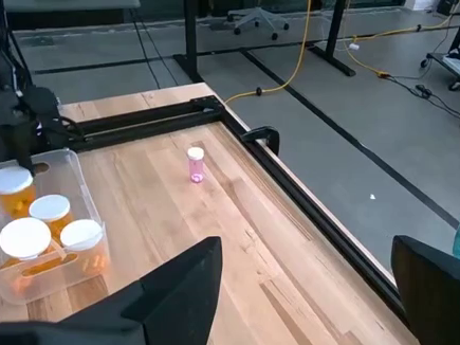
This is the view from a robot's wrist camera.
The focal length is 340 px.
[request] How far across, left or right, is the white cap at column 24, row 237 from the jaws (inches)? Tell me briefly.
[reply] Just about 11.5 inches left.
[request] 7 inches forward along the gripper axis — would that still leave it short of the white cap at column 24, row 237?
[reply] Yes
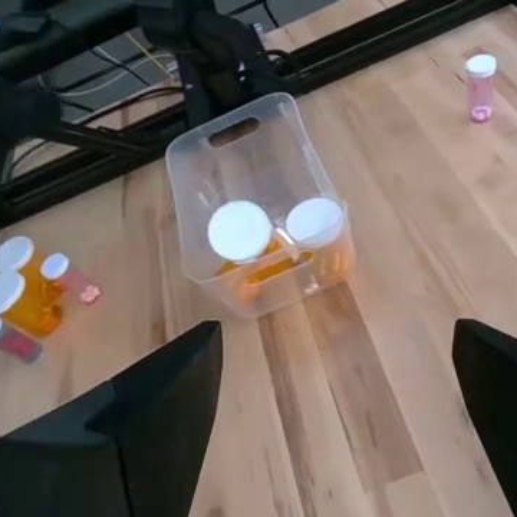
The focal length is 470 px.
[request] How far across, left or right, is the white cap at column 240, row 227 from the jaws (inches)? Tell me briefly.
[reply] Just about 2.1 inches left.
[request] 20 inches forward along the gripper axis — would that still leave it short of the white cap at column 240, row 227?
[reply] No
